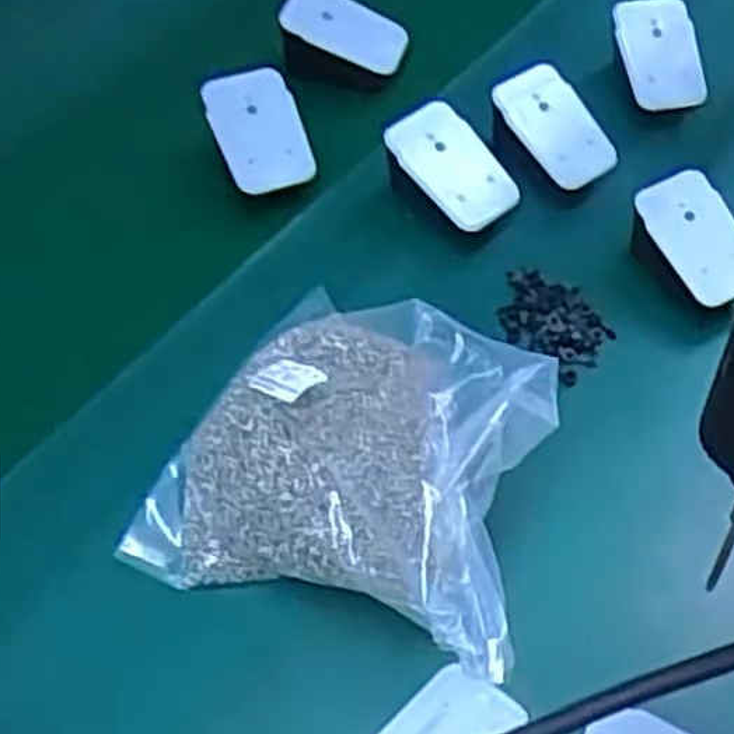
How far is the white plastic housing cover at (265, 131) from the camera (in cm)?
58.7
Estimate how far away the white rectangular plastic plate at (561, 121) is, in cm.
59.2
